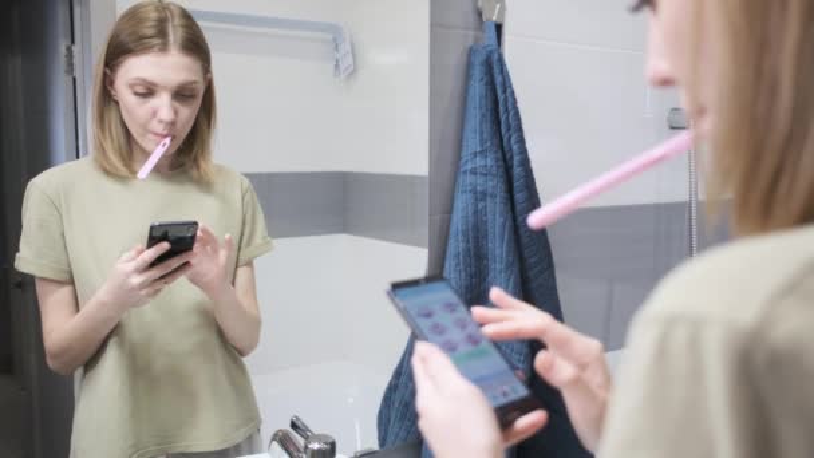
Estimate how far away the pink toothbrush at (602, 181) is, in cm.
65.6
